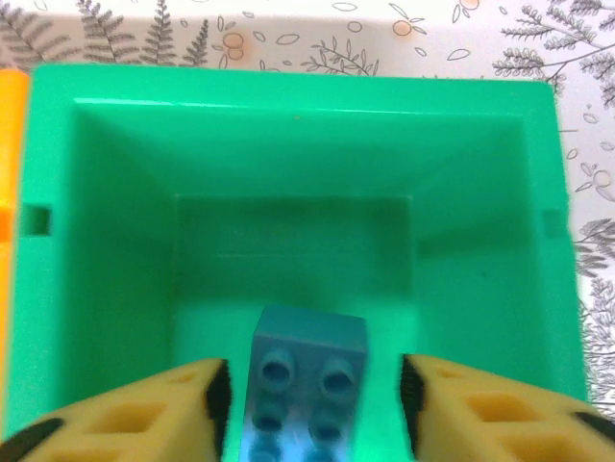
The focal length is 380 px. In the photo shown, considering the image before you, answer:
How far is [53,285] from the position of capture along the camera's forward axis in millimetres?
76

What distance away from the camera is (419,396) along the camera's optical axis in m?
0.08

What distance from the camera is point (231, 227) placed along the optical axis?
153mm

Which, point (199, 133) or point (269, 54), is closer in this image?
point (199, 133)

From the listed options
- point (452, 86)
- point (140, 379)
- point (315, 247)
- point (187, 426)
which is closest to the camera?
point (187, 426)

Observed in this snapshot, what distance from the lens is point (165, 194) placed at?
0.14 metres

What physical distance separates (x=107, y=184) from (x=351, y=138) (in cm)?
6.5

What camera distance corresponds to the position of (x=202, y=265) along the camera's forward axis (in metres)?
0.15

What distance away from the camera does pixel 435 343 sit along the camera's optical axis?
0.14m

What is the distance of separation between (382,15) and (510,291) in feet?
0.47

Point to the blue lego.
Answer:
(307, 361)

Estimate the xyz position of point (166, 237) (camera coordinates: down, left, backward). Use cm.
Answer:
(0.2, 5.5, -14.3)

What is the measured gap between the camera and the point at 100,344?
93 millimetres

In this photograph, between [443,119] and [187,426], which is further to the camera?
[443,119]

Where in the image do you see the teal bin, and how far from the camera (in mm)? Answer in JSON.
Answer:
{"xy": [116, 242], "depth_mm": 102}

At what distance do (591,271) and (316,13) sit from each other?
0.17 metres

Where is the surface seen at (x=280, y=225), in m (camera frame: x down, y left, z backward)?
(-0.002, 0.012, -0.155)

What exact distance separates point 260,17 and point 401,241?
0.12m

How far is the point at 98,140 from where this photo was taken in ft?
0.30
